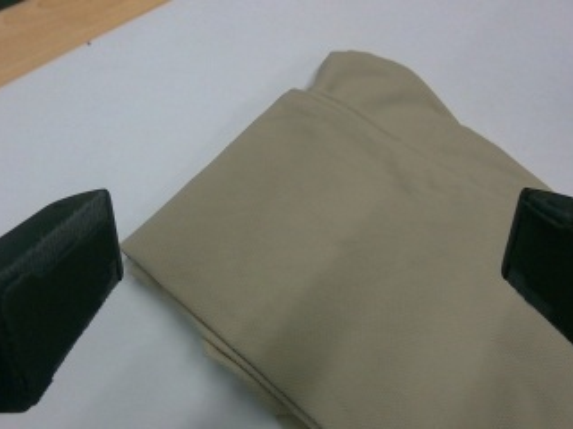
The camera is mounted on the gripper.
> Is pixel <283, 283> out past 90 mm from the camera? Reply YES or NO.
YES
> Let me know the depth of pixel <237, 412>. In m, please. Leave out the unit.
0.15
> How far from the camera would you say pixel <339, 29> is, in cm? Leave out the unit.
28
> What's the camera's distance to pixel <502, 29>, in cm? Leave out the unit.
29
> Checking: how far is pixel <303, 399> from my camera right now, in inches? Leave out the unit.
6
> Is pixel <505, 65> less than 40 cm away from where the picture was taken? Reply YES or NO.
YES
